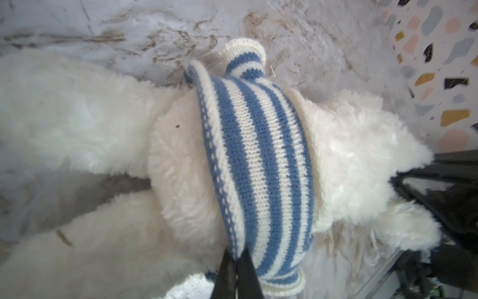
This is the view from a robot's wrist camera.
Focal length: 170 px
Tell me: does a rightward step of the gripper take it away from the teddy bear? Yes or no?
no
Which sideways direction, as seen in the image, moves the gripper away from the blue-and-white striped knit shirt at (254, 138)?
left
